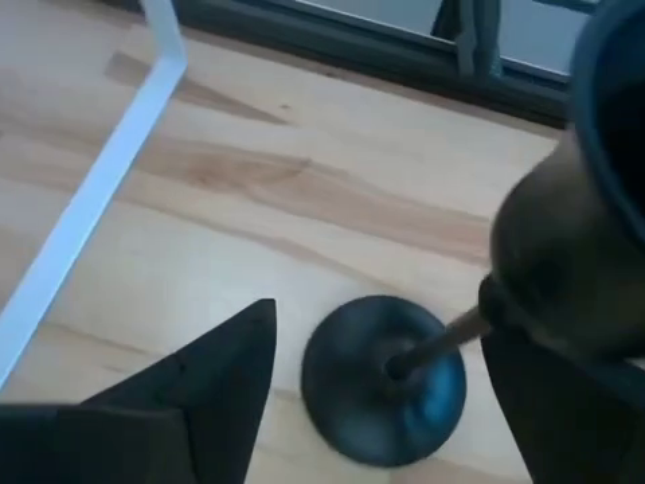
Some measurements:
Next, the distance between the point at (254, 278) and the point at (524, 30). (in cm)
About 21.8 cm.
Find the real distance, not the image one, between the point at (307, 163) and the point at (384, 253). (in cm)
About 6.1 cm.
Judging from the image, how far is the point at (77, 123) from the point at (118, 46) in cm?
About 5.4 cm.
What's the camera depth reading for the point at (402, 109) in cm?
About 23.8 cm.
